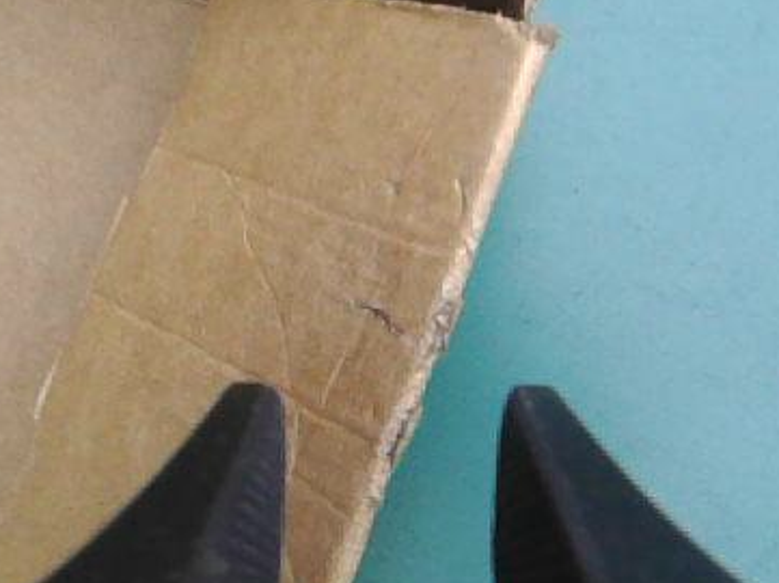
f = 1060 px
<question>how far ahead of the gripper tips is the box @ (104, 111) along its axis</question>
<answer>19.3cm</answer>
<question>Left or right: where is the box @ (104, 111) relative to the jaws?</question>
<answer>left</answer>
